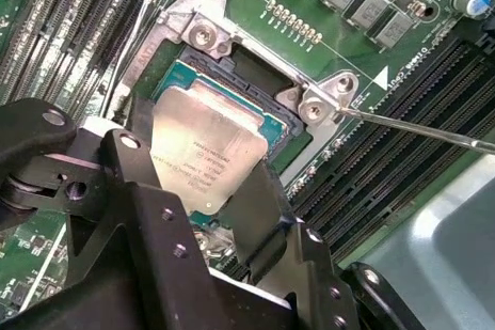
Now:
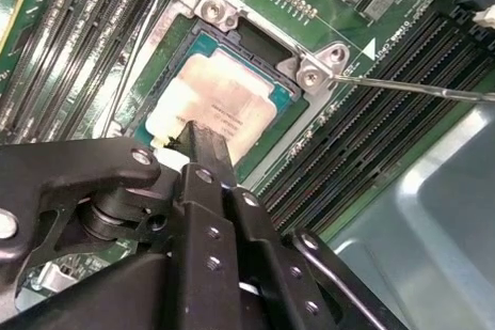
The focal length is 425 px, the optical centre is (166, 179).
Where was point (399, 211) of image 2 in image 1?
[412, 254]
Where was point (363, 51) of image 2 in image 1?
[374, 80]
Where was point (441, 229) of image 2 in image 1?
[461, 281]
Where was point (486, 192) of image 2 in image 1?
out of view
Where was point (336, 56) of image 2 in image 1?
[344, 85]
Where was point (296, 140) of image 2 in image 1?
[297, 176]
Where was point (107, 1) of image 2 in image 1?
[82, 25]
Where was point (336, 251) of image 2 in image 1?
hidden
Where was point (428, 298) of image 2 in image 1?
out of view
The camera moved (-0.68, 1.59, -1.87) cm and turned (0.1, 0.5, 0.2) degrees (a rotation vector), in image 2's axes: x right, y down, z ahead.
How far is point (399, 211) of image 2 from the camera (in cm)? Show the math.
Match in image 1: (412, 254)
Lens distortion: small
With the camera's turn undone = (412, 254) rotated by (-0.1, -0.5, -0.2) degrees = (407, 254)
Shift in y = 254 − 211 = 43 px
Pixels from centre = 254 − 179 = 75 px
Depth = (focal length × move down − pixels from centre × move ahead) / shift = (425 × 1.59 − 75 × (-1.87)) / 43 = (675.75 − (-140.25)) / 43 = 816 / 43 = 19.0 cm
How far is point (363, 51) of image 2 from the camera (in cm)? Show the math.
Match in image 1: (374, 80)
Lens distortion: small
With the camera's turn undone = (374, 80) rotated by (-0.1, -0.5, -0.2) degrees = (369, 80)
Shift in y = 80 − 51 = 29 px
Pixels from centre = 80 − 179 = -99 px
Depth = (focal length × move down − pixels from centre × move ahead) / shift = (425 × 1.59 − (-99) × (-1.87)) / 29 = (675.75 − 185.13) / 29 = 490.62 / 29 = 16.9 cm
